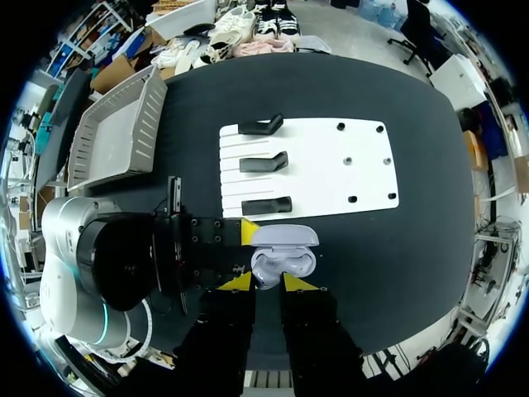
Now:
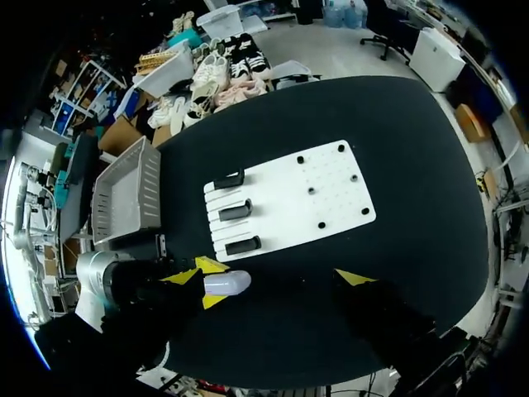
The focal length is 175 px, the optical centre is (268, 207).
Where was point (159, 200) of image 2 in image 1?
[156, 140]
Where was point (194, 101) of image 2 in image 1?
[212, 45]
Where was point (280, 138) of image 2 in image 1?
[320, 99]
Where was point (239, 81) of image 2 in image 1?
[265, 37]
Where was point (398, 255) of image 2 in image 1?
[408, 246]
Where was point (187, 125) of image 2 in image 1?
[196, 69]
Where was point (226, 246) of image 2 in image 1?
[243, 203]
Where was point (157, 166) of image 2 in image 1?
[161, 101]
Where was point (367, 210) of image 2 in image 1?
[394, 195]
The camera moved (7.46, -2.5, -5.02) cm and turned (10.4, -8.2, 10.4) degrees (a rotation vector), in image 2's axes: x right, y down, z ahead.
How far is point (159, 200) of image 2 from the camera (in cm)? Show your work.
In image 1: (156, 140)
Lens distortion: too large to triangulate
Estimated depth ≈ 38.3 cm
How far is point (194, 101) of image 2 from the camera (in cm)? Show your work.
In image 1: (212, 45)
Lens distortion: too large to triangulate
Estimated depth ≈ 60.0 cm
